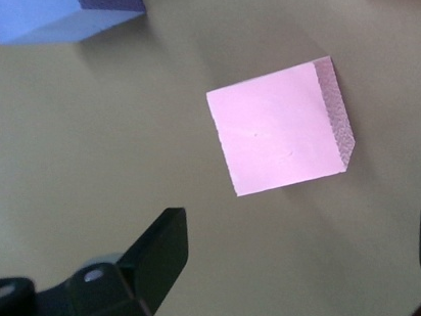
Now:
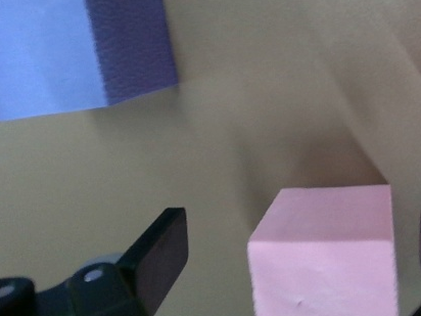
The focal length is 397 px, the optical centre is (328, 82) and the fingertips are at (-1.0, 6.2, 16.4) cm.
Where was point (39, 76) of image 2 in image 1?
out of view
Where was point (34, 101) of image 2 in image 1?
[26, 19]
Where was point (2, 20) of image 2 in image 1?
out of view
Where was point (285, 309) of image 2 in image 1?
[246, 143]
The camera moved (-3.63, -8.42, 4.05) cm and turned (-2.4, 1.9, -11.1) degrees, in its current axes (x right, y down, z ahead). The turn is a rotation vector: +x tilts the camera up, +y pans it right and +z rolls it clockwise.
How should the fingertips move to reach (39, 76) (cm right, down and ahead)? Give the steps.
In image 1: out of view, so can't triangulate
Depth ≈ 16.7 cm
Right of the camera ≈ -12.3 cm
Down from the camera ≈ -0.3 cm
From the fingertips = (right, down, depth) - fingertips = (-12.3, -0.3, 16.7) - (-1.0, 6.2, 16.4) = (-11.3, -6.5, 0.3) cm
Would closing now pinch that exact spot? no
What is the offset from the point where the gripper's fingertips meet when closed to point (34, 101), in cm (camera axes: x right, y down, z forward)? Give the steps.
In image 1: (26, 19)
Lens distortion: small
With the camera's turn undone = (26, 19) rotated by (2.4, -1.9, 11.1) degrees = (22, -61)
Shift in y = -61 - 101 = -162 px
Pixels from centre = -61 - 82 = -143 px
Depth = (focal length × move down - pixels from centre × move ahead) / shift = (397 × (-8.42) - (-143) × 4.05) / (-162) = (-3342.74 - (-579.15)) / (-162) = -2763.59 / (-162) = 17.1 cm
Right of the camera = (x - centre x) × depth / focal length = (34 - 328) × 17.1 / 397 = -12.7 cm
Down from the camera = (y - centre y) × depth / focal length = (101 - 82) × 17.1 / 397 = 0.8 cm
From the fingertips = (right, down, depth) - fingertips = (-12.7, 0.8, 17.1) - (-1.0, 6.2, 16.4) = (-11.7, -5.4, 0.7) cm
Would closing now pinch that exact spot? no
